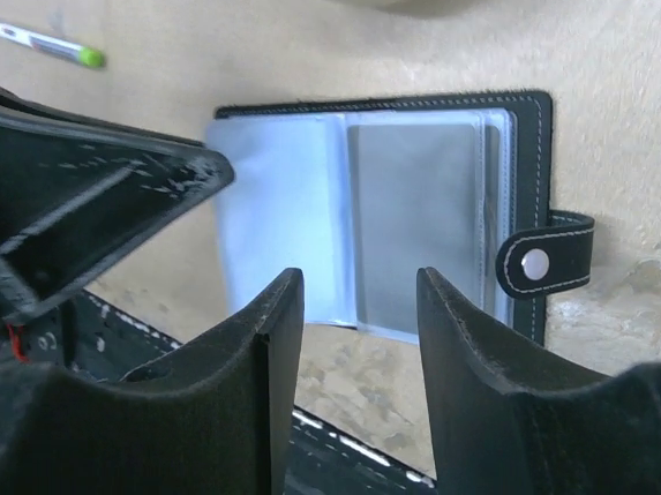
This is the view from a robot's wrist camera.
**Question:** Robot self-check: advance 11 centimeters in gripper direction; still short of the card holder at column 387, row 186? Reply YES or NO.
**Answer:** NO

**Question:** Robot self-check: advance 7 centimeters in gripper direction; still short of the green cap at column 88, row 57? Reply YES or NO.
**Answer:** YES

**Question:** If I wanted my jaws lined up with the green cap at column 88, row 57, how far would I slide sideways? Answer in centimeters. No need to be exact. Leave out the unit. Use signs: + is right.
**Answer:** -15

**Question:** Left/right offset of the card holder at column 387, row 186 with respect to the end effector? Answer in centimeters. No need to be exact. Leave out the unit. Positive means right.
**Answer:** 1

